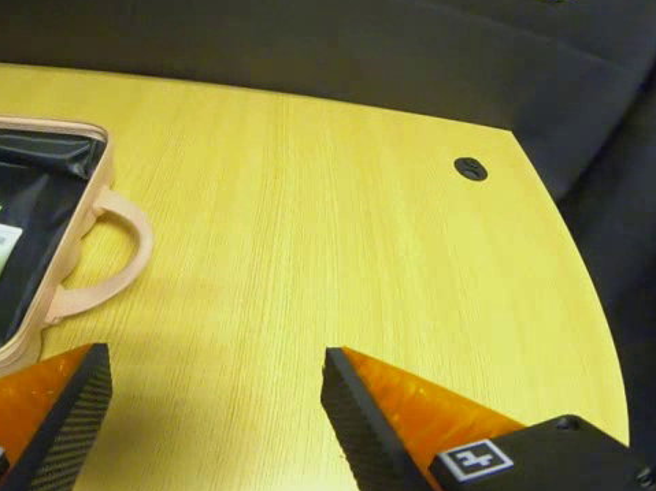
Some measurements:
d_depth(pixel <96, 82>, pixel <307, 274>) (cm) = 12.7
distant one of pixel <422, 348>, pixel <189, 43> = pixel <189, 43>
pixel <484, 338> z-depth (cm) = 44.9
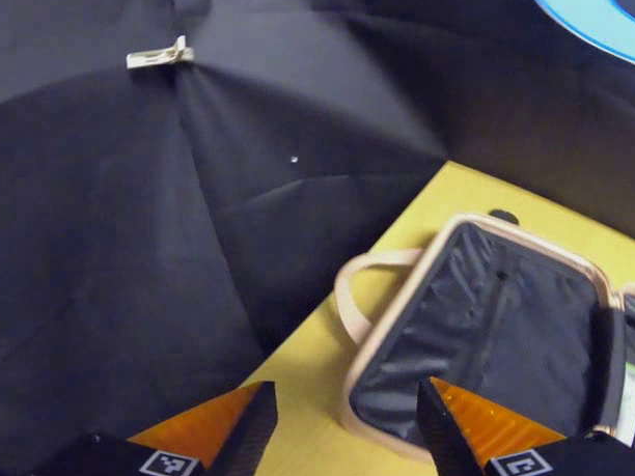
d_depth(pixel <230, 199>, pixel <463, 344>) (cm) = 24.8
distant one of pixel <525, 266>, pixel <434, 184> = pixel <434, 184>
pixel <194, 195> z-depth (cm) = 48.0
